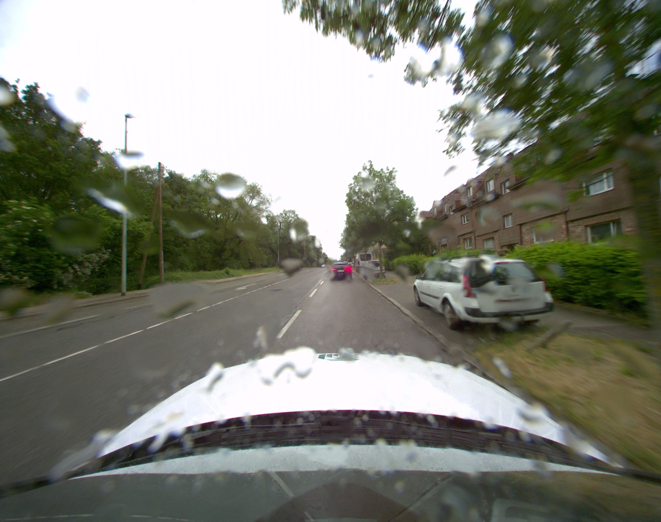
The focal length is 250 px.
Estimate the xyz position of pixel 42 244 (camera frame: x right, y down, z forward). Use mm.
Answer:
(-13484, -707, 11418)

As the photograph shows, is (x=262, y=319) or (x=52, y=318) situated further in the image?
(x=52, y=318)

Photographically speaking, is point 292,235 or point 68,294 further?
point 292,235

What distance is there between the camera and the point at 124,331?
18.3 feet

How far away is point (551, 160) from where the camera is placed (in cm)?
294

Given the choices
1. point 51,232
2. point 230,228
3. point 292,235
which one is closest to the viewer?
point 51,232

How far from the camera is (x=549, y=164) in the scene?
2.94m

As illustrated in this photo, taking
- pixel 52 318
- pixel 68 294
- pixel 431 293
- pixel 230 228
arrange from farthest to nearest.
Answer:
pixel 230 228
pixel 68 294
pixel 52 318
pixel 431 293

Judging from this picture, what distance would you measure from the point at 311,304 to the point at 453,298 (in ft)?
16.4

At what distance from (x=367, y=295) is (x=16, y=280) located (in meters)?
14.8

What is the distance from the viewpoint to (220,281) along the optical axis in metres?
23.3

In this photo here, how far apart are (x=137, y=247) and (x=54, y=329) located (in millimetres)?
10696

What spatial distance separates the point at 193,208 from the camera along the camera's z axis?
33220mm

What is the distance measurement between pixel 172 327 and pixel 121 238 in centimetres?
1307

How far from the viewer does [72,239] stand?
40.5 ft

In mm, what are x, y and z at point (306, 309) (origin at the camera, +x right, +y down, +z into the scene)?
(-929, 1585, 8032)

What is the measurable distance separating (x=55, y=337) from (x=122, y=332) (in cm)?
122

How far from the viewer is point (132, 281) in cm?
2244

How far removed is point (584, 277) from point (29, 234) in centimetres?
1962

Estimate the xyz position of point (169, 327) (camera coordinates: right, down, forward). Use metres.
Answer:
(-4.07, 1.64, 6.06)

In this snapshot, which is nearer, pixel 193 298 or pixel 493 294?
pixel 493 294

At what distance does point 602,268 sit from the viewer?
5586 millimetres

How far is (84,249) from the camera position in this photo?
44.2ft
